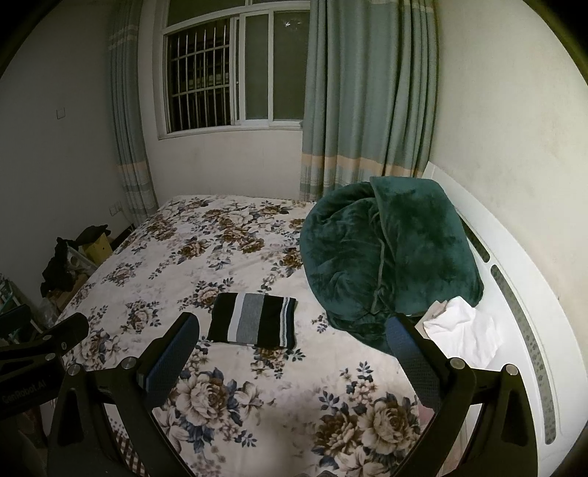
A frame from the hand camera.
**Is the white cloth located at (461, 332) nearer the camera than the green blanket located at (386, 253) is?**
yes

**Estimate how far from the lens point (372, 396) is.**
about 26.0 in

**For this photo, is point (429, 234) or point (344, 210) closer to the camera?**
point (429, 234)

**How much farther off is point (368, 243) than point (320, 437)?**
about 14.8 in

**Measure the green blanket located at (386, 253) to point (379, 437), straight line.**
about 28.1 in

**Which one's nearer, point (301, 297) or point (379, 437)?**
point (379, 437)

